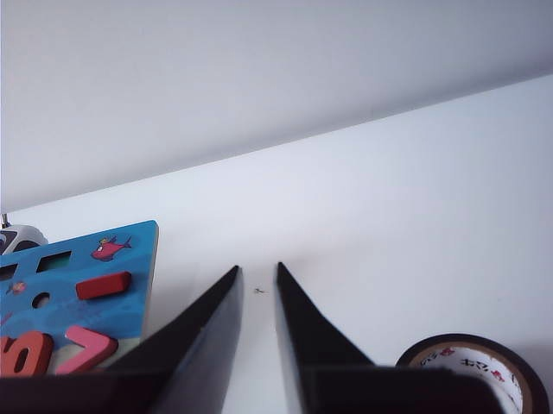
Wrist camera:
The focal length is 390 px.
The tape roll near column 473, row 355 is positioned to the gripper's right.
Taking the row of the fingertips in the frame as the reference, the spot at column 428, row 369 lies below it.
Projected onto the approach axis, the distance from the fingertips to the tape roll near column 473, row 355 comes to 1 in.
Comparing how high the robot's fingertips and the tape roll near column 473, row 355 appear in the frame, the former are higher.
